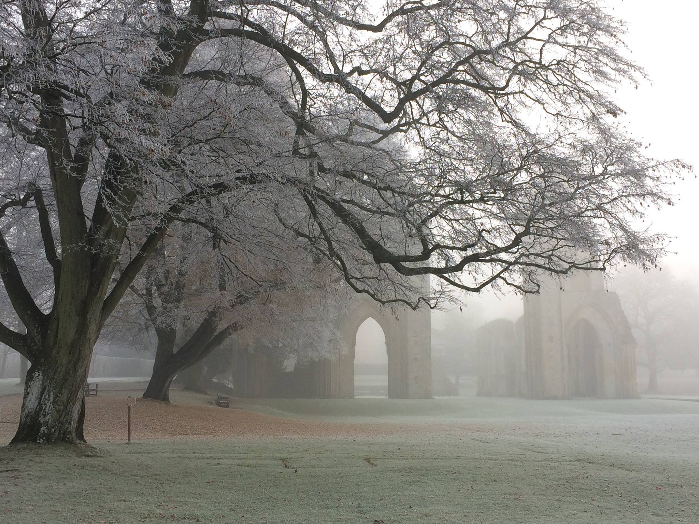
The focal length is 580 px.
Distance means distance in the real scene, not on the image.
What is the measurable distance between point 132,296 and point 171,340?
70.9 inches

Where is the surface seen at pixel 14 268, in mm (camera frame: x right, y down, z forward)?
(-4784, 100, 8336)

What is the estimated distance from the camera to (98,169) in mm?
8969

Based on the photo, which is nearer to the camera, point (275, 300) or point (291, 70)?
point (291, 70)

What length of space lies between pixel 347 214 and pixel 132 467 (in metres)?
4.31

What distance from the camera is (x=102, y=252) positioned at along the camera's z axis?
24.3 ft

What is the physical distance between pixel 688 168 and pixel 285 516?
6.93 m

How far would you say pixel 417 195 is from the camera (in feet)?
25.5

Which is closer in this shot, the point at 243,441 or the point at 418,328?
the point at 243,441

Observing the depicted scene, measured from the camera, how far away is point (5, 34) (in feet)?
17.0

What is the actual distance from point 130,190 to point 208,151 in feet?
3.73

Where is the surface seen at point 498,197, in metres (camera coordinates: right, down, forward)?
(1.95, -0.85, 7.65)

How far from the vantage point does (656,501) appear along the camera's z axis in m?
6.04

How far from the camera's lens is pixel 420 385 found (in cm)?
2850

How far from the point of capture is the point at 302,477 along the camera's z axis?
268 inches

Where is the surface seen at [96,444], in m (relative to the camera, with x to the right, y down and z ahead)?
(-3.93, 2.83, 9.06)

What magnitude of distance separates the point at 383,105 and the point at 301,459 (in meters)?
5.30

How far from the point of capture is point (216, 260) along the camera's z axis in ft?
38.0

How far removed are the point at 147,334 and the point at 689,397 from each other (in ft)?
106

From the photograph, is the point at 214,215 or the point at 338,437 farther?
the point at 338,437

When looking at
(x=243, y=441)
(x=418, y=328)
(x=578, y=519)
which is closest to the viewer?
(x=578, y=519)

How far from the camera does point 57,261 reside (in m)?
8.11

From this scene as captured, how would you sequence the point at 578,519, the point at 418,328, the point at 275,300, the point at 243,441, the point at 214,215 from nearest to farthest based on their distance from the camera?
the point at 578,519, the point at 214,215, the point at 243,441, the point at 275,300, the point at 418,328
